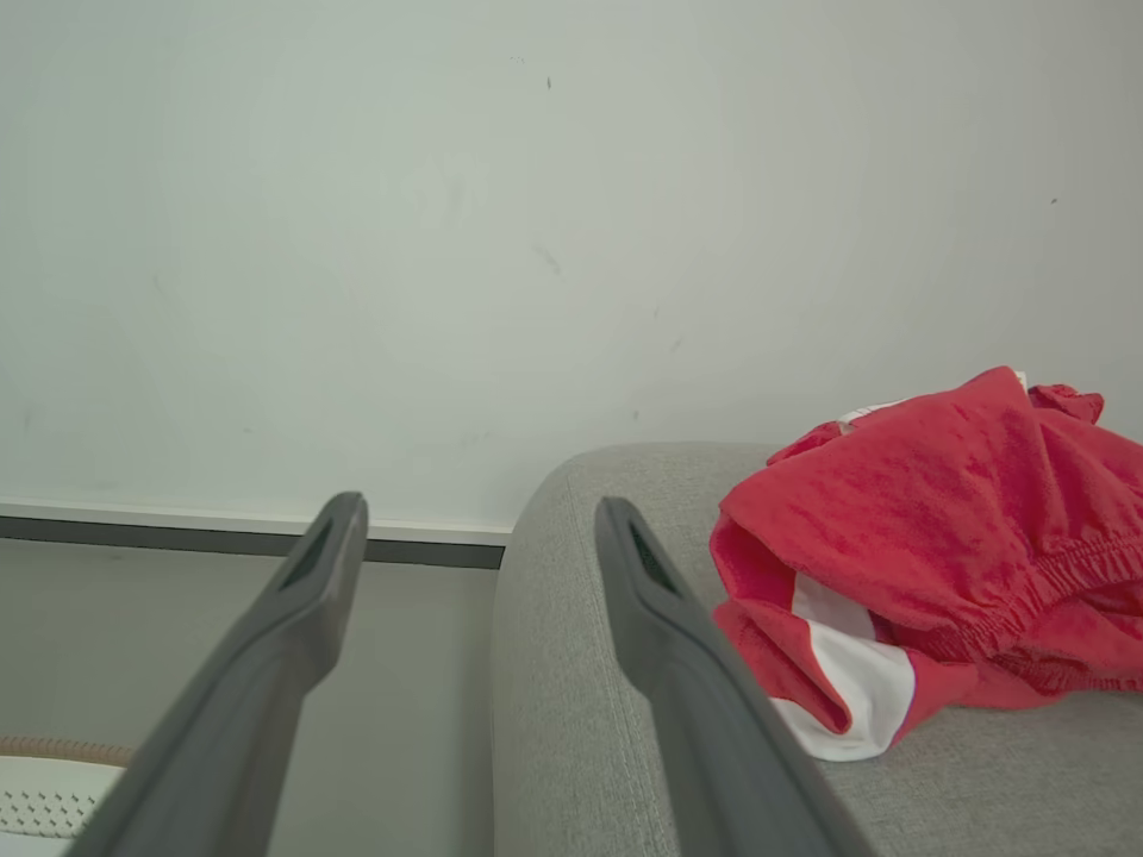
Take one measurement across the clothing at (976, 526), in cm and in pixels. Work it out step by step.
Physical size ~ 13.4 cm
Opposite edges: (957, 387), (1002, 708)
Apparent size = sqrt((1002 - 957)**2 + (708 - 387)**2) = 324 px
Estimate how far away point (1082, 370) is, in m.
0.68
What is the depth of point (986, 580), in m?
0.22
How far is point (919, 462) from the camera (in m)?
0.23
